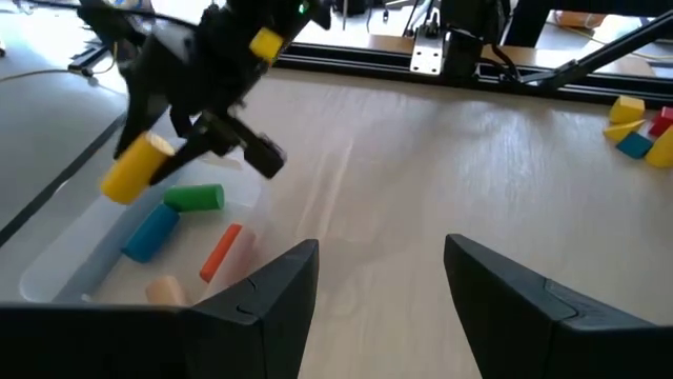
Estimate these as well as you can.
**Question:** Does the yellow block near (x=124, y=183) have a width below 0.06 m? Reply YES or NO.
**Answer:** YES

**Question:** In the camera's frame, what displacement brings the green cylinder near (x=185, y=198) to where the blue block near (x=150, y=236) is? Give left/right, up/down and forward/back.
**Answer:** left 0.025 m; down 0.039 m; back 0.025 m

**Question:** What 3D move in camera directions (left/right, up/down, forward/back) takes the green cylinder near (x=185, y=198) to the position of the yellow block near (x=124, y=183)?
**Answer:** left 0.006 m; up 0.014 m; back 0.100 m

